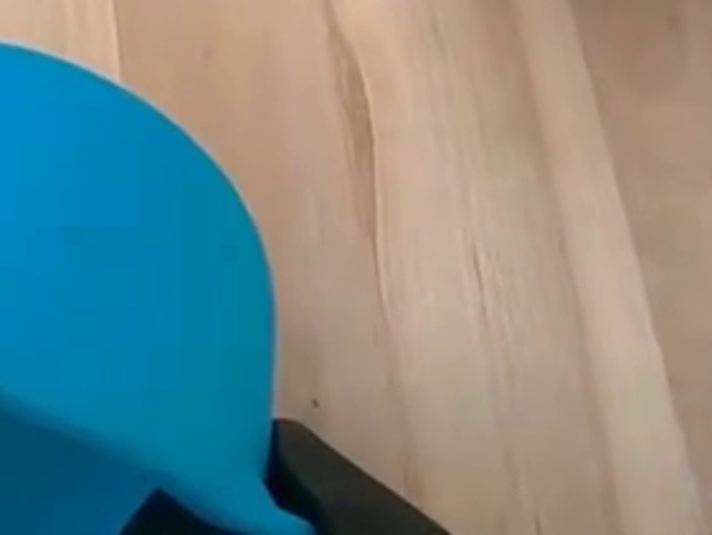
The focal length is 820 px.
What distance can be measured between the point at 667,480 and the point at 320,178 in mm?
84

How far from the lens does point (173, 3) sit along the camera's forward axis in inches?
7.28

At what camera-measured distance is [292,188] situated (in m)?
0.173

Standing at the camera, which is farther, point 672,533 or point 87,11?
point 87,11

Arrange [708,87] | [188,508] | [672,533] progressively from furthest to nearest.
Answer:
[708,87] > [672,533] > [188,508]

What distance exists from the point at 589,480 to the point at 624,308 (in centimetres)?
3.2

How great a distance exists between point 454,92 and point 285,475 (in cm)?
11.2

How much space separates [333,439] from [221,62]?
3.35 inches

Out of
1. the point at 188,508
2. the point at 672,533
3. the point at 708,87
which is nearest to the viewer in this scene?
the point at 188,508

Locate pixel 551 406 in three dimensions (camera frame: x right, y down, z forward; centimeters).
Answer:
(3.4, 2.6, 15.9)

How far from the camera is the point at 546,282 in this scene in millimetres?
165

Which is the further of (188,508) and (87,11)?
(87,11)

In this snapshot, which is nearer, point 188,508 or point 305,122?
point 188,508

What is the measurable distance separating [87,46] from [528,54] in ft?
0.314

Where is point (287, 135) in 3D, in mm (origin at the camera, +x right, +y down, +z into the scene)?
(-15, -28, 175)

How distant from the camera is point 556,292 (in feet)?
0.539

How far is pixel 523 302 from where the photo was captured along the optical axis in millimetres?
164

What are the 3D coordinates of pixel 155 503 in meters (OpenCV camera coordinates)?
(-0.018, 0.022, 0.072)

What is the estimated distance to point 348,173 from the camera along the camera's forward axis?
173mm

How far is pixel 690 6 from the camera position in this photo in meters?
0.177

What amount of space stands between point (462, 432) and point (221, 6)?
10.5 centimetres

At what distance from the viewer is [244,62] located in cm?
18.0

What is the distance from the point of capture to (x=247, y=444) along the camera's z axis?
0.088 metres
